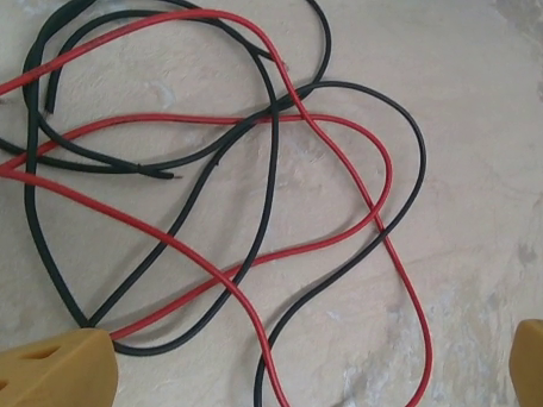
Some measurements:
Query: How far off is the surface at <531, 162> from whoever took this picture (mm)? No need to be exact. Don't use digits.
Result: Three hundred fifty-two millimetres.
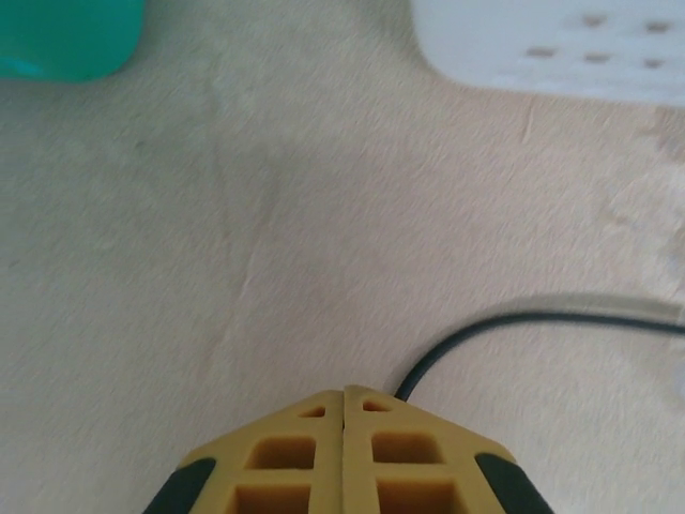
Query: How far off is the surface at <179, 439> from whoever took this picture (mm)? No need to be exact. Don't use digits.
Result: One hundred four millimetres.
